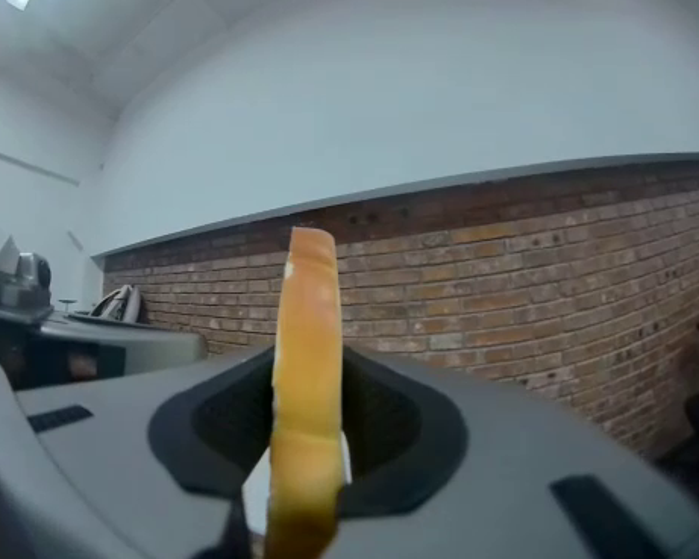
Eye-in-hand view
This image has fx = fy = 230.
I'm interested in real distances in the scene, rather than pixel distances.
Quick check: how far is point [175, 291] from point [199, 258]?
Taking depth into account, point [175, 291] and point [199, 258] are 272 millimeters apart.
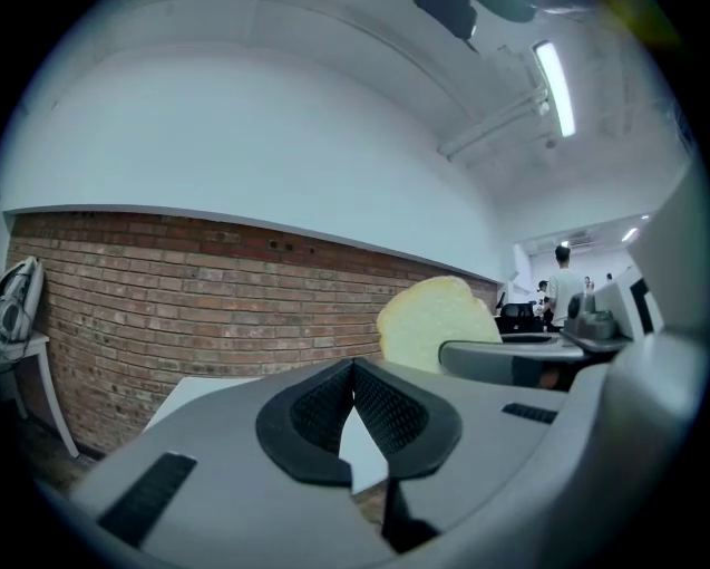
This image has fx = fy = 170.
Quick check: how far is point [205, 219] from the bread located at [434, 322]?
Taking depth into account, point [205, 219] and the bread located at [434, 322] are 904 millimeters apart.
